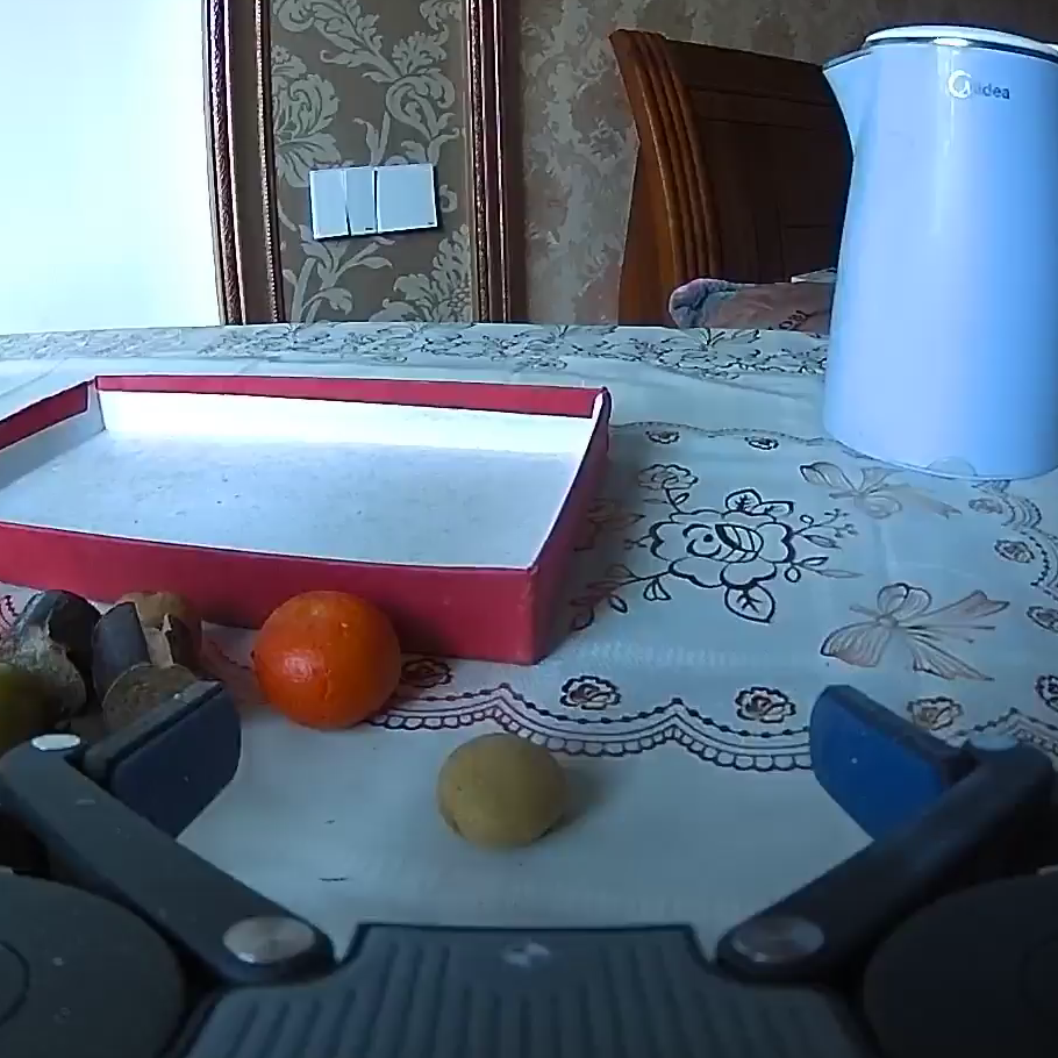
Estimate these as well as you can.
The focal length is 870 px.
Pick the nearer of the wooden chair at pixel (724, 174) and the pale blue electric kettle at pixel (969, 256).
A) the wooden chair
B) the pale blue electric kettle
B
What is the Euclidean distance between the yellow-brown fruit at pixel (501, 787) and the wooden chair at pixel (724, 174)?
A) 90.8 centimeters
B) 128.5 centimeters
B
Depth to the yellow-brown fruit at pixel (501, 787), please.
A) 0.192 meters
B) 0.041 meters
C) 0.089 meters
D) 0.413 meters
A
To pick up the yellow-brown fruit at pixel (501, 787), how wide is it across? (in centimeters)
3.0 centimeters
